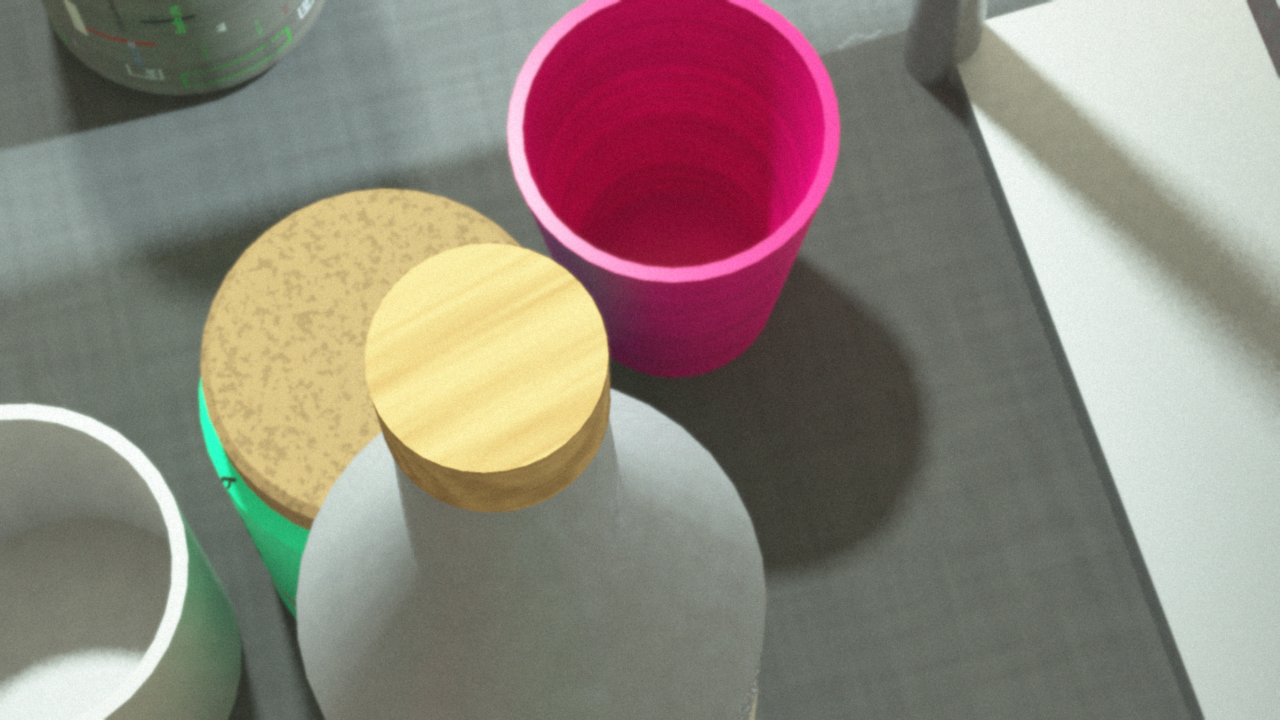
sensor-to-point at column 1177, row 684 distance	640 millimeters.
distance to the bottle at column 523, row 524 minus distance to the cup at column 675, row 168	-300 millimeters.
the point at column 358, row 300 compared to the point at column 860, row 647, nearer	The point at column 358, row 300.
